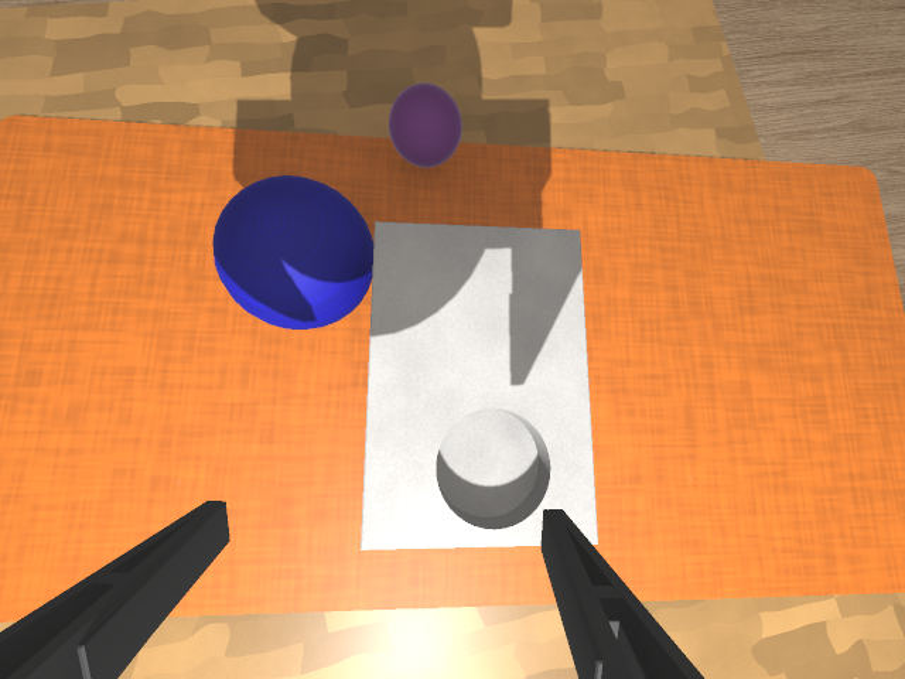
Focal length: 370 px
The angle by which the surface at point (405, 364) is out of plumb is 90°.
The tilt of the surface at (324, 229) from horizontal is 35°.
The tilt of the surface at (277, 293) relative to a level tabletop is 49°.
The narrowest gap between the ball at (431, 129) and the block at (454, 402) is 6.5 centimeters.
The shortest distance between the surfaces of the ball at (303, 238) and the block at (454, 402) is 0.6 centimeters.
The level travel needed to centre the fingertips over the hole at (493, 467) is 3.1 centimeters.
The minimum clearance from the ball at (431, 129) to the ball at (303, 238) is 4.6 centimeters.
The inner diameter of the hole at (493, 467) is 3.7 centimeters.
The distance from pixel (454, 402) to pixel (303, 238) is 8.3 centimeters.
